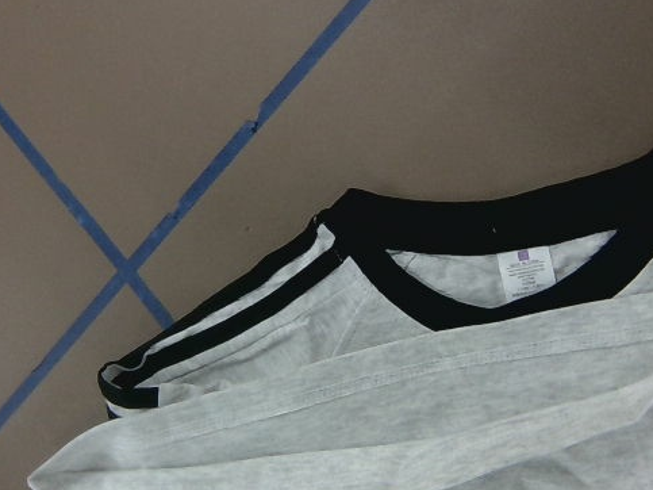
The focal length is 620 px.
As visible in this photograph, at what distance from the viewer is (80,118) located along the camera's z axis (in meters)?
0.42

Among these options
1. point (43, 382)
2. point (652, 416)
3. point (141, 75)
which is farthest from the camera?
point (43, 382)

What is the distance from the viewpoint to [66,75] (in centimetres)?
42.7

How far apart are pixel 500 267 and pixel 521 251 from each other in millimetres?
13

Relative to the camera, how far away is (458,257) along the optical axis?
0.33m

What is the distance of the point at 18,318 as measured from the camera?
44.0 cm

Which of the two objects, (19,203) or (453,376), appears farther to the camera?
(19,203)

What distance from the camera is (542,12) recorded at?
31.5 centimetres

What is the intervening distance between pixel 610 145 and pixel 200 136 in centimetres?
23.4

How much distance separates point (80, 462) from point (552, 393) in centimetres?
27.7

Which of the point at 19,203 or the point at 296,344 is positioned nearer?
the point at 296,344

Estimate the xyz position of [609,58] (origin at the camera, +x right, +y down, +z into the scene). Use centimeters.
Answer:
(14.1, -9.3, 30.3)

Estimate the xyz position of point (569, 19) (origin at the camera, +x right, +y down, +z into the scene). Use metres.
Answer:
(0.124, -0.115, 0.310)

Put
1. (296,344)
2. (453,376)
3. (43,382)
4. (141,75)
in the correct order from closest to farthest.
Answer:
(453,376) < (296,344) < (141,75) < (43,382)

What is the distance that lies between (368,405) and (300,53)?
203 millimetres

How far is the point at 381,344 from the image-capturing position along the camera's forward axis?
33.8 centimetres

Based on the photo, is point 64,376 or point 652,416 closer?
point 652,416

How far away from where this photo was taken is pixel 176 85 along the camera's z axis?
1.289 ft

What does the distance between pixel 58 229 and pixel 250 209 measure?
0.477ft

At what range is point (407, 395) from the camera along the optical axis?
334 millimetres

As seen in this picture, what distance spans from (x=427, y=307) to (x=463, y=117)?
0.339ft

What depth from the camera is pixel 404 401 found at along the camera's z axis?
33.5 centimetres

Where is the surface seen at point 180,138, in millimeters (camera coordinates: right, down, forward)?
(-91, -66, 393)
